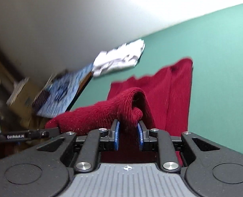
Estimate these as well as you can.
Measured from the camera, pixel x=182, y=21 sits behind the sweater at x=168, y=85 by 26 centimetres.
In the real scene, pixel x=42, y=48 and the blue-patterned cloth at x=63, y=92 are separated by 62 centimetres, point to point.
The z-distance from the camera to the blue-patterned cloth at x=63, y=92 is 91 centimetres.
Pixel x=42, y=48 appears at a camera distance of 118 centimetres.
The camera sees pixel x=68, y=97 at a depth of 80 centimetres.
